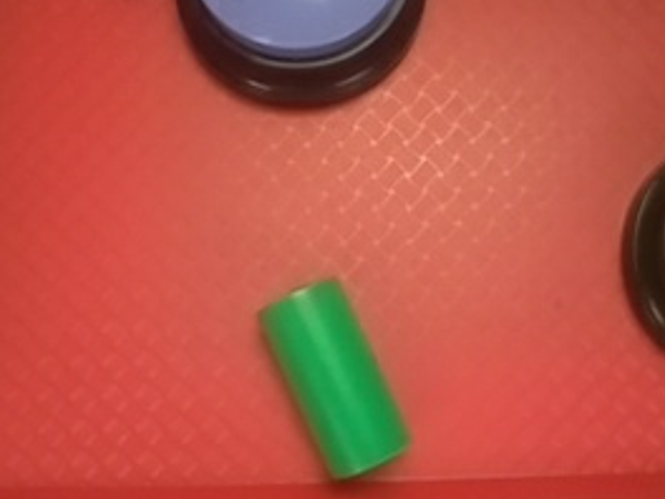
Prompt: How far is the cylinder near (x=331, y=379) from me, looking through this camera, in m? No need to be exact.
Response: The depth is 0.27 meters.

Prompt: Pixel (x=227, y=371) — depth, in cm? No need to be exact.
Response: Roughly 29 centimeters from the viewpoint.

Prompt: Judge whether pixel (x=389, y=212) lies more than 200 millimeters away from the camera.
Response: Yes.

